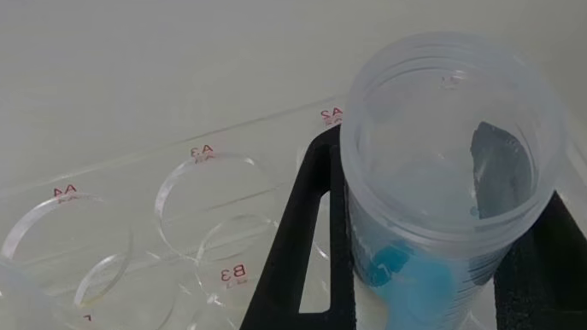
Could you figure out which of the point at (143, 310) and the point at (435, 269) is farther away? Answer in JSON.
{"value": "point at (143, 310)"}
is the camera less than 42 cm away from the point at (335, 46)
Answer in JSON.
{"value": true}
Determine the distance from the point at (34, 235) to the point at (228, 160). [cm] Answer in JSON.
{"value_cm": 8.1}
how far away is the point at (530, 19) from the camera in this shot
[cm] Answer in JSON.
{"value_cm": 27.0}
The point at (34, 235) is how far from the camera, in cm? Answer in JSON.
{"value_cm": 23.5}
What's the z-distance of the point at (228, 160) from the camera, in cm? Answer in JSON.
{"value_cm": 24.4}
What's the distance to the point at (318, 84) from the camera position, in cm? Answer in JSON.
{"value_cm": 26.1}
